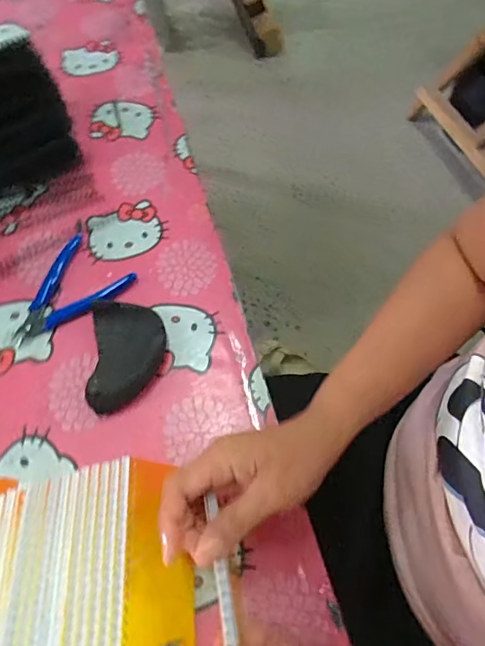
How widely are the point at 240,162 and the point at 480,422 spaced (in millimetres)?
1471

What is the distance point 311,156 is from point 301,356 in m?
0.792

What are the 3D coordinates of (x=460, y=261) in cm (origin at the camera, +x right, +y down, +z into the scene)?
(17.6, -5.0, 36.5)

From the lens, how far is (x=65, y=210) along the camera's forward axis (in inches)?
20.67

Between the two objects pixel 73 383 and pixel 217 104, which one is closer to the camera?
pixel 73 383

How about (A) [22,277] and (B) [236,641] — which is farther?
(A) [22,277]

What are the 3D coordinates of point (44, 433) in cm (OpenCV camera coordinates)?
(-17.0, 9.3, 42.3)

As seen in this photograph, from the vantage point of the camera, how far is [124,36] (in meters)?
0.655

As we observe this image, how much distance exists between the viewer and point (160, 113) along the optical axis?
0.589 meters

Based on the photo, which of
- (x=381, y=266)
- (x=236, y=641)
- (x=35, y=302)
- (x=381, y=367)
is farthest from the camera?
(x=381, y=266)

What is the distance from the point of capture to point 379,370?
344 mm

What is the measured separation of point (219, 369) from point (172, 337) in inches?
2.22

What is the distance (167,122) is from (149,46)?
0.521 feet

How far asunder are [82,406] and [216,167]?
133.2cm

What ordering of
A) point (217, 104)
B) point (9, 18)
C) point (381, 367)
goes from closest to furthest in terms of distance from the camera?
point (381, 367) < point (9, 18) < point (217, 104)

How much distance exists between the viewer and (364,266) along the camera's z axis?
1.536 meters

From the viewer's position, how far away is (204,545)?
0.963 feet

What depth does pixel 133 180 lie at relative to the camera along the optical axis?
54.1 cm

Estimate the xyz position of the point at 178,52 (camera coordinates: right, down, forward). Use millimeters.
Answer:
(-295, -1237, 2033)

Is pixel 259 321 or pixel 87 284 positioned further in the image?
pixel 259 321

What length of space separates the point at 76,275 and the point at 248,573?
0.318 meters

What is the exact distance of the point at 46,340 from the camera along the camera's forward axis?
18.07 inches

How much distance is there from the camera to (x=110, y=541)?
1.047ft
